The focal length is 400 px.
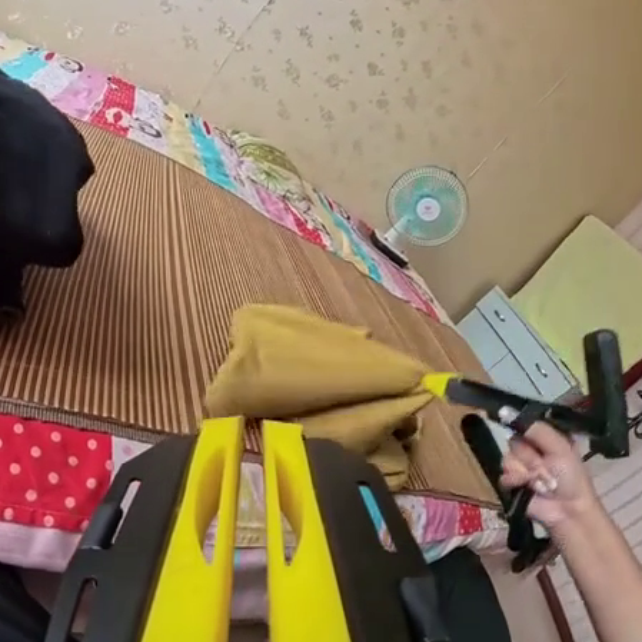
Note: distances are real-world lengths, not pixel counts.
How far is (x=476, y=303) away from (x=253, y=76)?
6.806 ft

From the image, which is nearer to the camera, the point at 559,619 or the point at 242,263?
the point at 242,263

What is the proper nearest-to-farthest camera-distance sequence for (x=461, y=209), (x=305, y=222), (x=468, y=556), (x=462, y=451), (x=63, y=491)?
(x=63, y=491) → (x=468, y=556) → (x=462, y=451) → (x=305, y=222) → (x=461, y=209)

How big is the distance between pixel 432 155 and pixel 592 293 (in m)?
1.379

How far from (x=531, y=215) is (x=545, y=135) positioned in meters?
0.545

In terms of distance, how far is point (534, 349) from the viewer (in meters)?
2.471

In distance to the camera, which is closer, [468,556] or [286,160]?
[468,556]

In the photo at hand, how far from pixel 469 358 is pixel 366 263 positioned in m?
0.531

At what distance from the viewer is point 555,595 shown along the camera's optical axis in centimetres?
207.2

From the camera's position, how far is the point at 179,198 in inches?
30.94

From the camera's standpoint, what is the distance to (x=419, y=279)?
6.818 feet

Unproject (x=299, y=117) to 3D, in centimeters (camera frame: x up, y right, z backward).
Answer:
(94.5, -7.1, -180.0)

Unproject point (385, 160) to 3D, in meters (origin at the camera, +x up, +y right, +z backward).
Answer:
(0.832, 0.341, -2.058)

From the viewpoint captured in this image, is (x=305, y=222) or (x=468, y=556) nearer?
(x=468, y=556)

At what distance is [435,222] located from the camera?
76.14 inches

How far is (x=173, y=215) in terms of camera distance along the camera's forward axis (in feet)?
2.300

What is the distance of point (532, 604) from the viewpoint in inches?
77.46

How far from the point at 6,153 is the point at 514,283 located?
10.219ft

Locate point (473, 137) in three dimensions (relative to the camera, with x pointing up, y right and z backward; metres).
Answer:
(1.023, 0.838, -2.089)

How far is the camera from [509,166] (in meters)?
2.258

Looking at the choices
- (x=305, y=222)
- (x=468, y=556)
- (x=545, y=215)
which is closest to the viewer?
(x=468, y=556)

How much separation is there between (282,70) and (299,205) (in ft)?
2.240

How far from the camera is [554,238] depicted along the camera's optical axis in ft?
8.841
